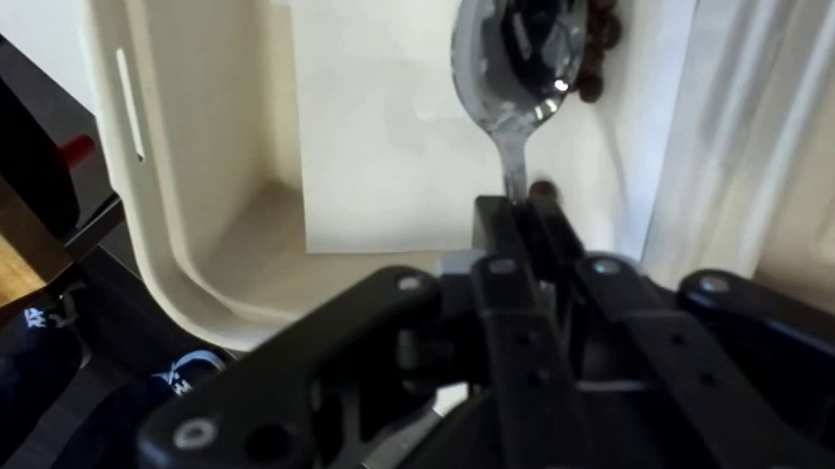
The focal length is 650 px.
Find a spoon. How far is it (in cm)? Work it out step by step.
Position in the image: (520, 18)
Opposite edges: (452, 40), (578, 70)
Apparent span = √((578 − 452)² + (70 − 40)²) = 130 px
True span ≈ 3.3 cm
Depth = focal length × true span / apparent span = 650 × 3.3 / 130 = 16.5 cm
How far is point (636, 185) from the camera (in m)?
0.200
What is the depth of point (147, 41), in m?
0.177
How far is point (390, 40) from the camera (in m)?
0.196
